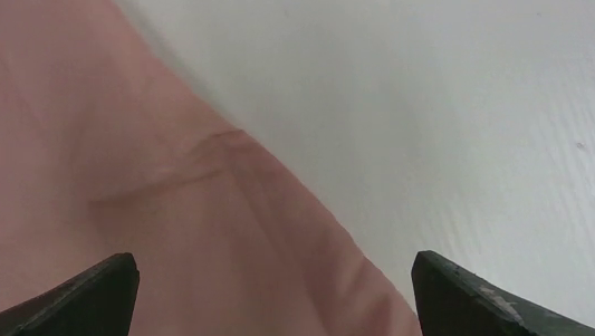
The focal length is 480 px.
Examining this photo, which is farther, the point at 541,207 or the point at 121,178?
the point at 541,207

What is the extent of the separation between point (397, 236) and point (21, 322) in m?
0.144

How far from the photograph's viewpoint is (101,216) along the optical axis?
6.86 inches

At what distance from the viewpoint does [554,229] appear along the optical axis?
7.95 inches

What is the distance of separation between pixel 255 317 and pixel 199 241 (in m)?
0.036

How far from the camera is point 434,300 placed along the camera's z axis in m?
0.129

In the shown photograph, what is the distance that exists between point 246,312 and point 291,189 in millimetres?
50

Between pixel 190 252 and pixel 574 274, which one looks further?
pixel 574 274

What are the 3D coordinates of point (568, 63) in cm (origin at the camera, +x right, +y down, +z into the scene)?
(11.4, -4.4, 21.0)

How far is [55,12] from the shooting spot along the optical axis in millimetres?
168

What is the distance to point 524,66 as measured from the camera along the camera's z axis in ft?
0.685

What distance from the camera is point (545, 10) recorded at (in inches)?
8.34

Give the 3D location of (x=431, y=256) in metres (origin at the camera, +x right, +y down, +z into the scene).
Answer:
(0.039, 0.026, 0.140)

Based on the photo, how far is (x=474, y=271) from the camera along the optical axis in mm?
198

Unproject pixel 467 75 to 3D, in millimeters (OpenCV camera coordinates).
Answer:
(71, -38, 207)

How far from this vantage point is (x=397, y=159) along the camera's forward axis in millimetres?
201

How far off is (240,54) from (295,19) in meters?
0.027

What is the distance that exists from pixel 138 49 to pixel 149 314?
0.097m

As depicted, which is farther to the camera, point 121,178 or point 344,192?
point 344,192

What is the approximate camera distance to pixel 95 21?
0.167 m

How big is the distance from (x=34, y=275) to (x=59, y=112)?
0.203 feet
